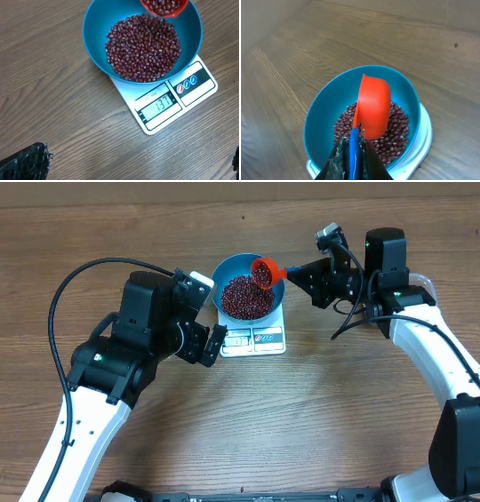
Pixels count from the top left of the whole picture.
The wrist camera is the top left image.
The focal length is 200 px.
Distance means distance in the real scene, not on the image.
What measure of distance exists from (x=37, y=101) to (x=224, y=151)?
334mm

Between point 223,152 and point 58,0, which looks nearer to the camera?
point 223,152

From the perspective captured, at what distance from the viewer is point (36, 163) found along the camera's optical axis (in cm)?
9.3

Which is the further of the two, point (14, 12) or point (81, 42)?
point (14, 12)

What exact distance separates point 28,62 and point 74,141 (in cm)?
17.3

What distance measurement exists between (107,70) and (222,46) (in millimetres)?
230

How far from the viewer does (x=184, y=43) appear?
0.31m

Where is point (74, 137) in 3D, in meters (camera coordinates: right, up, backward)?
(-0.074, -0.079, -0.345)

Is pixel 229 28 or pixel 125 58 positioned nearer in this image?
pixel 125 58

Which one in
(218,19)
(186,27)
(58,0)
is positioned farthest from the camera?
(58,0)

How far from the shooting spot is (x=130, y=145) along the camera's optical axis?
331 mm

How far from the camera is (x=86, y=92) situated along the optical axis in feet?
1.19

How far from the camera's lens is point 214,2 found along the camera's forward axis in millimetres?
385

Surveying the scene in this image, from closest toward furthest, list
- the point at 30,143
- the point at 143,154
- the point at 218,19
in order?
the point at 143,154, the point at 30,143, the point at 218,19

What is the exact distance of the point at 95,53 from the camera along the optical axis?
11.73 inches

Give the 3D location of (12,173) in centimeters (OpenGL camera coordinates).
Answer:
(-3.8, -3.0, -7.8)

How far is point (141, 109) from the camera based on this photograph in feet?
1.07

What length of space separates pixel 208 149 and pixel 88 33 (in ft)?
0.88

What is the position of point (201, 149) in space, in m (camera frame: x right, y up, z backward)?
(0.138, -0.099, -0.316)

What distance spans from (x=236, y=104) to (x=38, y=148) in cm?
33.8

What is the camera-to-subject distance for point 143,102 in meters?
0.33

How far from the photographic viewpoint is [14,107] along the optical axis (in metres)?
0.37

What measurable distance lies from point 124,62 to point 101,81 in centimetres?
7.0
